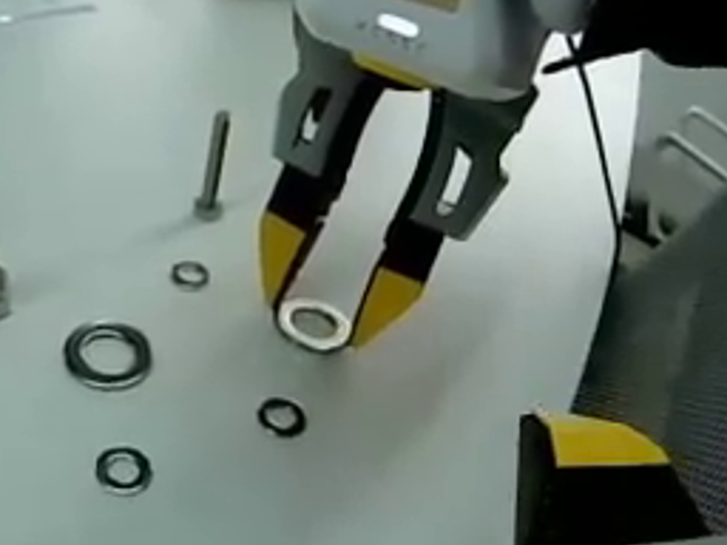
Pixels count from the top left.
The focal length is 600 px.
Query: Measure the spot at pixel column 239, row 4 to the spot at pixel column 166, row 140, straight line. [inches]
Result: The estimated distance from the spot at pixel column 166, row 140 to the spot at pixel column 239, row 4 is 17.0 inches.
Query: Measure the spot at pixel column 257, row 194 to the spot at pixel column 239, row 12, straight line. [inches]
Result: The estimated distance from the spot at pixel column 239, row 12 to the spot at pixel column 257, row 194 is 16.9 inches.
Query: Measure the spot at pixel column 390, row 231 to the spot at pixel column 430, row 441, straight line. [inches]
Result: The estimated distance from the spot at pixel column 430, row 441 to the spot at pixel column 390, row 231 is 3.6 inches.
